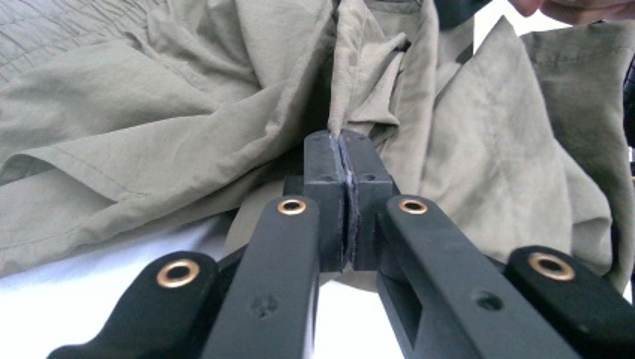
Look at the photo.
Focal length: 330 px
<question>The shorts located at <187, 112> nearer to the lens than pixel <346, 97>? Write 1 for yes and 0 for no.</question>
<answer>0</answer>
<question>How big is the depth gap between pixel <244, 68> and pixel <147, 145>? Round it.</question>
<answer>Close to 5 cm.</answer>
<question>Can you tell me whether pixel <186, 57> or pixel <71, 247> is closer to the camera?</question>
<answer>The nearer one is pixel <71, 247>.</answer>
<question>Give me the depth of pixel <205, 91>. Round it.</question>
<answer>It's about 21 cm away.</answer>
